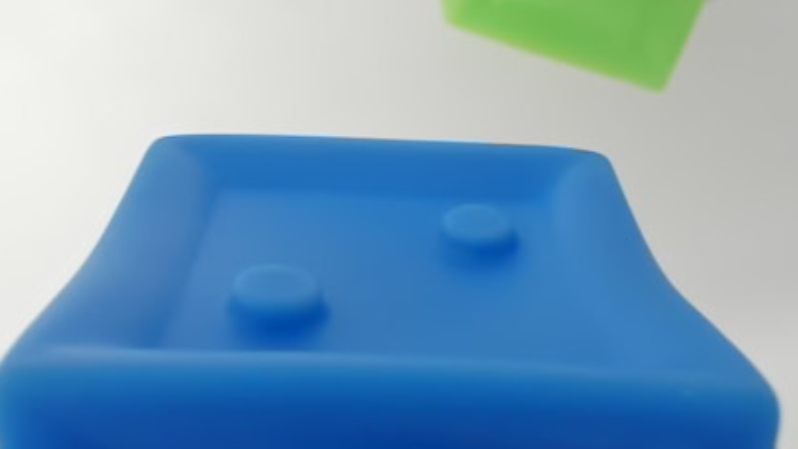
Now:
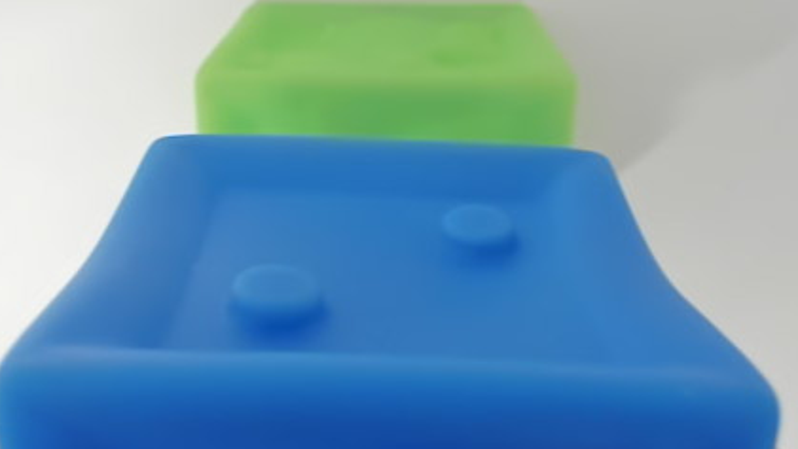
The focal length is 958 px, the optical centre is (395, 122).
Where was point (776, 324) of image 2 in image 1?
[777, 139]
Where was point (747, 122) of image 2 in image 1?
out of view
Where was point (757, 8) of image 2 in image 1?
out of view
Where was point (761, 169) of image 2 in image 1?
out of view
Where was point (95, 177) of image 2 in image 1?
out of view
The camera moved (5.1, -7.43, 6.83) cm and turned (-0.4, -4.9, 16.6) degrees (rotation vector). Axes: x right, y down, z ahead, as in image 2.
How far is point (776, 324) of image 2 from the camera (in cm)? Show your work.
Match in image 1: (777, 139)
Lens distortion: small
With the camera's turn undone = (777, 139) rotated by (0.4, 4.9, -16.6) degrees = (862, 7)
Shift in y = 7 - 324 = -317 px
Pixels from centre = 7 - 122 = -115 px
Depth = (focal length * move down - pixels from centre * move ahead) / shift = (958 * (-7.43) - (-115) * 6.83) / (-317) = (-7117.94 - (-785.45)) / (-317) = -6332.49 / (-317) = 20.0 cm
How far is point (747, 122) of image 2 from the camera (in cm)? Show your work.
Match in image 1: out of view, so can't triangulate
Estimated depth: about 18.8 cm
